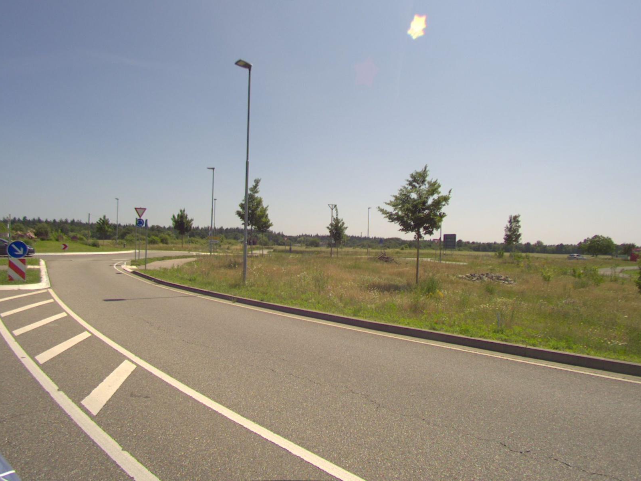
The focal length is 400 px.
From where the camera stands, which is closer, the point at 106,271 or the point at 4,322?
the point at 4,322

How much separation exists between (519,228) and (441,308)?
4838 centimetres

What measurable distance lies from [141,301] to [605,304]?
14.4 metres

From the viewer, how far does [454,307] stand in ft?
34.8

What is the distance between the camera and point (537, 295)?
1598 centimetres

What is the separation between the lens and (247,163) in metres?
14.8

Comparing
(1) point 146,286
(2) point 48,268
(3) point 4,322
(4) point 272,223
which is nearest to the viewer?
(3) point 4,322

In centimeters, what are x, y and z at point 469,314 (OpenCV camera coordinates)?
(350, 169, 973)

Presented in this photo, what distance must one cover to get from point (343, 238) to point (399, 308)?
109ft

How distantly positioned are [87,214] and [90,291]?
69.7 metres

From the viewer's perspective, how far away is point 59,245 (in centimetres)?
3898

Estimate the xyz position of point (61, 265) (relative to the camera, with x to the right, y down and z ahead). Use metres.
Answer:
(-16.79, 1.55, 24.77)

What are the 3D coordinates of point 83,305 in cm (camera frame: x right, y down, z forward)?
(-629, 167, 1017)

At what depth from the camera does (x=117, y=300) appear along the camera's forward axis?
11415 mm

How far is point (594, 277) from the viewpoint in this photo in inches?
803

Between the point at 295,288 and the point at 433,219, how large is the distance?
5.37 m

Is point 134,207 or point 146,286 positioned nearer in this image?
point 146,286

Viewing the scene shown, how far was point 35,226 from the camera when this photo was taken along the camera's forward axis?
40.3 m

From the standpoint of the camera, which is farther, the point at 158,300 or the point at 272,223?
the point at 272,223

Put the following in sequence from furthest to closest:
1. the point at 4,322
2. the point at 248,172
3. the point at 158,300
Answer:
1. the point at 248,172
2. the point at 158,300
3. the point at 4,322

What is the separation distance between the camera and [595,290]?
16259mm

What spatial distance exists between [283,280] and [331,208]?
2074 cm

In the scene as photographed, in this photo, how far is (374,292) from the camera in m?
12.2
